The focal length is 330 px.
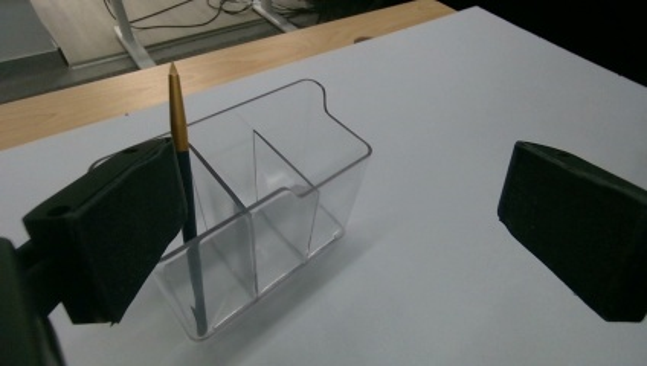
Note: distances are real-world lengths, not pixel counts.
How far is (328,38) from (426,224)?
13.62 inches

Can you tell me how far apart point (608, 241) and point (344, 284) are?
6.99 inches

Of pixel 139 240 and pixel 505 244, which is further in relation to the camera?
pixel 505 244

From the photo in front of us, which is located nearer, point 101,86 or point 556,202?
point 556,202

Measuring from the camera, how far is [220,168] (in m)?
0.199

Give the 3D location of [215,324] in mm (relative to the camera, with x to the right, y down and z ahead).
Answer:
(-63, 82, 193)

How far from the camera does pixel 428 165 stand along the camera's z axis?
0.313 m

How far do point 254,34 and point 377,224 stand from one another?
1.800 m

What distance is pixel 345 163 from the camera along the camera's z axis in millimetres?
211

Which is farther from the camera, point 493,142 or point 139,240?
point 493,142

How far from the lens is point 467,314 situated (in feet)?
0.728

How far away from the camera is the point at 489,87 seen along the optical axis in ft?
1.371

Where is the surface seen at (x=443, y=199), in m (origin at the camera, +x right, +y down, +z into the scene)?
(0.104, 0.014, 0.288)

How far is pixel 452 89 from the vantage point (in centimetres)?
40.6

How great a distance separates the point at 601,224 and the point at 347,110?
0.304 meters

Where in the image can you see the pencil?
(185,173)

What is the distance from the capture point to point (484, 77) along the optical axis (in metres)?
0.436

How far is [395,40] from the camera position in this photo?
47.1 centimetres
